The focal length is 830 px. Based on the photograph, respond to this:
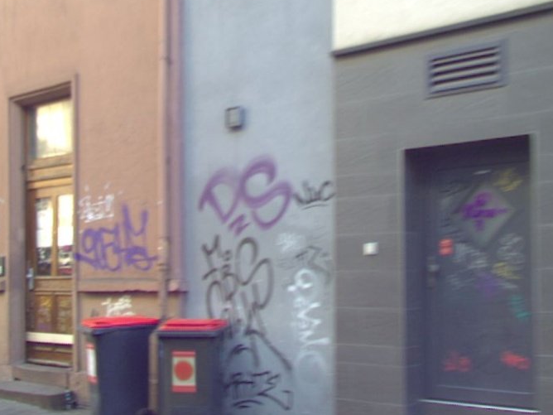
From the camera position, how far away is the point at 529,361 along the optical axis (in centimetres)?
615

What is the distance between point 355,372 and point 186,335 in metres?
1.51

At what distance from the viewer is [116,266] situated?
8695 millimetres

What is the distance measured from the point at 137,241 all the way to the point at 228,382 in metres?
1.79

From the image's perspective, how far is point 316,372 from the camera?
707cm

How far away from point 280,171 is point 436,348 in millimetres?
2074

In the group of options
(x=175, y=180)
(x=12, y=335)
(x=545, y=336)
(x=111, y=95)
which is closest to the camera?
(x=545, y=336)

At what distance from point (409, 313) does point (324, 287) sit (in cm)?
84

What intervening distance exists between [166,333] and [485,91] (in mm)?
3251

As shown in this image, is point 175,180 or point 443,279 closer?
point 443,279

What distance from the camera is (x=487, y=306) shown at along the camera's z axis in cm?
640

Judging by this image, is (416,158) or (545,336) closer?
(545,336)

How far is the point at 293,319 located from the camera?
7281mm

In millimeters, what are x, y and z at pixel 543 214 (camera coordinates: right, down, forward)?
(1897, 56, 6060)

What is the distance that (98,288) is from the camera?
344 inches

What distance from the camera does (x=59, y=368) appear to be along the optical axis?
377 inches

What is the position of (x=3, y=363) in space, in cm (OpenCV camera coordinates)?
(-339, 187, 994)

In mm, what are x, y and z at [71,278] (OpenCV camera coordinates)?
(-2397, 809, 9453)

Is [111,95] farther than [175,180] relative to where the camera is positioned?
Yes

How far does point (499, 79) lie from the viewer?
20.0 ft

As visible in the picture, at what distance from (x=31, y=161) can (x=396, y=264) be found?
532 cm

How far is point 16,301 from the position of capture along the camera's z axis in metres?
9.89

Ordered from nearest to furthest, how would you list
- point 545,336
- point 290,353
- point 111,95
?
1. point 545,336
2. point 290,353
3. point 111,95
